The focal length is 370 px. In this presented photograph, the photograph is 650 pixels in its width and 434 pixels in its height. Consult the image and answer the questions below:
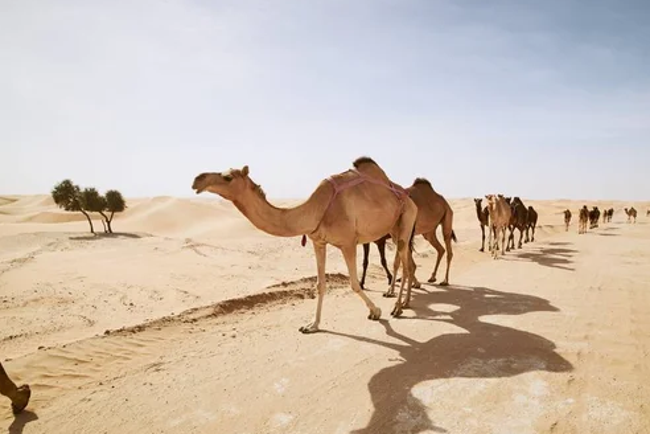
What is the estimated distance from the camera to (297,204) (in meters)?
5.48

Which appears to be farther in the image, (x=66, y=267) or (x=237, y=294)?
(x=66, y=267)

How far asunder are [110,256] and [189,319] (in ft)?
28.1

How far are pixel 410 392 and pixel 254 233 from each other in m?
27.5

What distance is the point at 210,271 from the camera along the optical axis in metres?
11.0

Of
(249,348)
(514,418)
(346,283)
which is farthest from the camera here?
(346,283)

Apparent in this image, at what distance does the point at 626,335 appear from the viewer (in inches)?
207

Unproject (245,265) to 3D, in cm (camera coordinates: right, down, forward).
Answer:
(-271, 165, 1246)

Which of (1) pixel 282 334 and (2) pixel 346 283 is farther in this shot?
(2) pixel 346 283

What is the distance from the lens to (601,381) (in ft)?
12.9

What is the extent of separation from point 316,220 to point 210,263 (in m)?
7.64

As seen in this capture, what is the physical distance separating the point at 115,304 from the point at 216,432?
17.8ft

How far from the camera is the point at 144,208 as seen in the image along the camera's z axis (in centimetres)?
4583

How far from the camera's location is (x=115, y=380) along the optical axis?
4.35m

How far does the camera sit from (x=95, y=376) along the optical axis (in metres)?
4.49

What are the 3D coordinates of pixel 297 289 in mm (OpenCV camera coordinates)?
(-679, 1802, 9145)

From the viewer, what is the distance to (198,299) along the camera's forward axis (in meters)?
8.08

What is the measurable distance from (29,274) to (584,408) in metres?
12.2

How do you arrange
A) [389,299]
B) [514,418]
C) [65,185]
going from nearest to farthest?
[514,418]
[389,299]
[65,185]

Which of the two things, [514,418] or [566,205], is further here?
[566,205]

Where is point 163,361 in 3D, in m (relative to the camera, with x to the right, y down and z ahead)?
(-2.16, 1.93, 4.87)

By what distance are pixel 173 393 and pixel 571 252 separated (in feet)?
53.9

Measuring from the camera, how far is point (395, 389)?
3.94m
